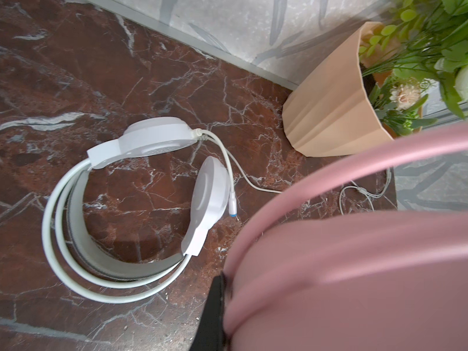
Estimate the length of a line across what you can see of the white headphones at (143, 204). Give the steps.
Real span: about 17.7 cm
Opposite edges: (95, 146), (189, 259)
Apparent span = sqrt((189 - 95)^2 + (259 - 146)^2) = 147 px
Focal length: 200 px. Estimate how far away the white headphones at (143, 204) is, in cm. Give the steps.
Distance from the camera = focal length * real span / apparent span = 200 * 17.7 / 147 = 24.1 cm
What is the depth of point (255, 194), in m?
0.391
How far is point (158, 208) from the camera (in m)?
0.306
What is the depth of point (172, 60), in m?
0.350
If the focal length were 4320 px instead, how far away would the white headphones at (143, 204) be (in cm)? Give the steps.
Distance from the camera = focal length * real span / apparent span = 4320 * 17.7 / 147 = 520.2 cm
